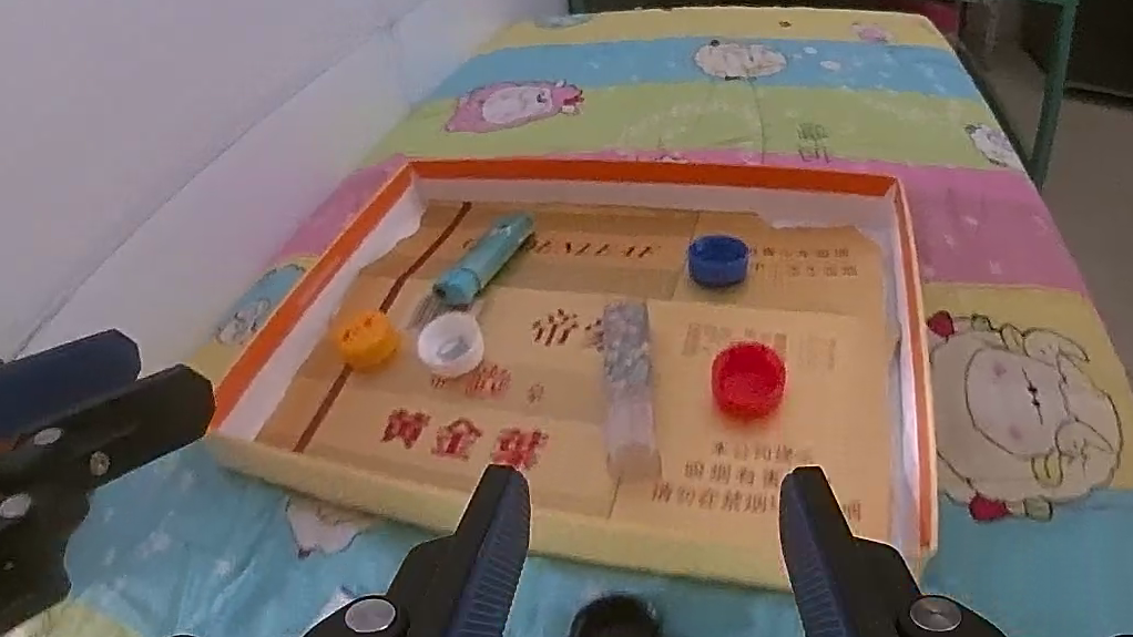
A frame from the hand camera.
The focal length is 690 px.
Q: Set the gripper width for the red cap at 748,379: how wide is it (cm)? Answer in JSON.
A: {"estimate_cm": 3}
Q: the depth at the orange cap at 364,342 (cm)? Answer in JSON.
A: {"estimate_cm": 31}
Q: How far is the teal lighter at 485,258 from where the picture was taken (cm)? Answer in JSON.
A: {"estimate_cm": 35}
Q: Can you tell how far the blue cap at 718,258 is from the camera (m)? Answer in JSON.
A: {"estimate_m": 0.35}
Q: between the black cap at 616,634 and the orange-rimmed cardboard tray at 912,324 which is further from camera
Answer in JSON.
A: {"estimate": "orange-rimmed cardboard tray"}
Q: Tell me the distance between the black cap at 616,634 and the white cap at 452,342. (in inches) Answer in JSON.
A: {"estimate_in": 7}
